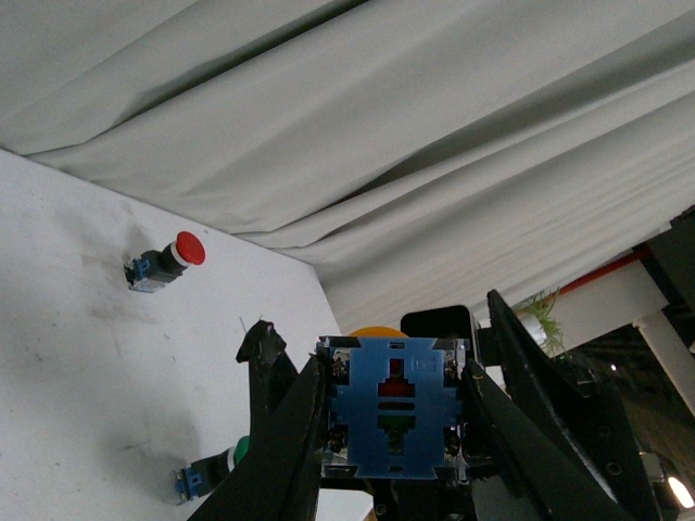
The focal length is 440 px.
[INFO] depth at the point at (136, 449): 0.35 metres
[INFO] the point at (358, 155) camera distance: 0.57 metres
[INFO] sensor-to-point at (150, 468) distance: 0.36 metres
